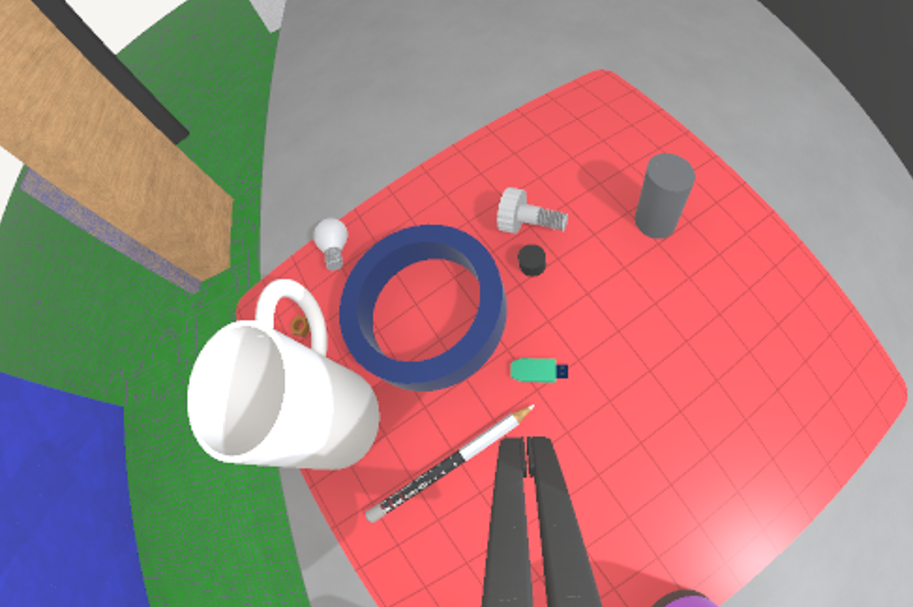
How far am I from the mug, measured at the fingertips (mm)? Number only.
164
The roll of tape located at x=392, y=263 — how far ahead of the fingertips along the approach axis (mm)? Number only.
145
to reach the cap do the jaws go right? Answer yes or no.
yes
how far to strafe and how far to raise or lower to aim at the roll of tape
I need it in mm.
left 76, then up 25
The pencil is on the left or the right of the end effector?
left
